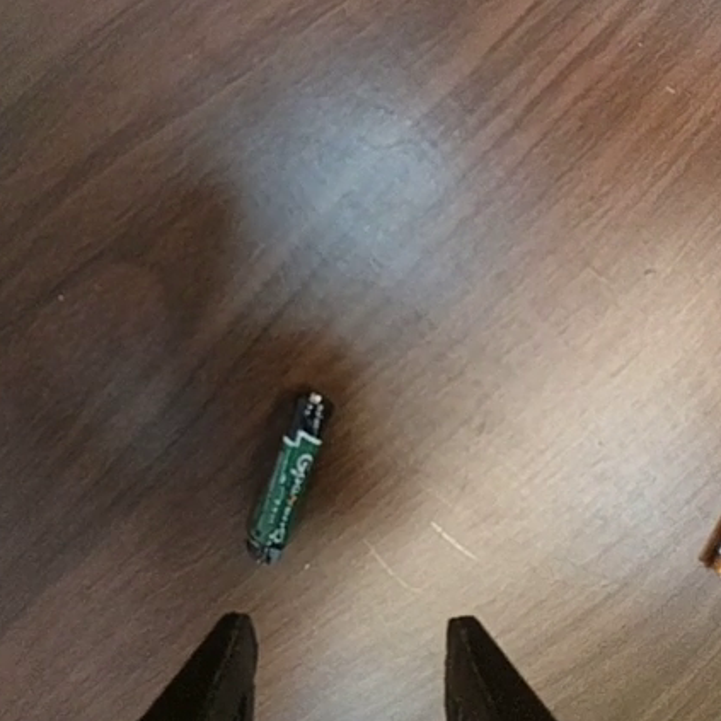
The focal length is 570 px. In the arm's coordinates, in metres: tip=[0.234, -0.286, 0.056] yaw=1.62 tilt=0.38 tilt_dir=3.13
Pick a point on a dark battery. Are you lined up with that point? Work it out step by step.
Dark battery: at (273, 519)
Where the gripper would land: (345, 539)
Error right in the image ≈ -0.018 m
Error up in the image ≈ 0.009 m
Image right, in the arm's axes = (cos(yaw), sin(yaw)) = (cos(1.62), sin(1.62)) = (-0.049, 0.999)
Image up, in the arm's axes = (-sin(yaw), cos(yaw)) = (-0.999, -0.049)
Move = error right × image right + error up × image up = -0.018 × (-0.049, 0.999) + 0.009 × (-0.999, -0.049) = (-0.008, -0.018) m
Target = tip + move = (0.234, -0.286) + (-0.008, -0.018) = (0.226, -0.304) m
Length of the move = √((-0.008)² + (-0.018)²) = 0.01970 m
Lined up (within 0.02 m)? 0.01970 < 0.02, so yes
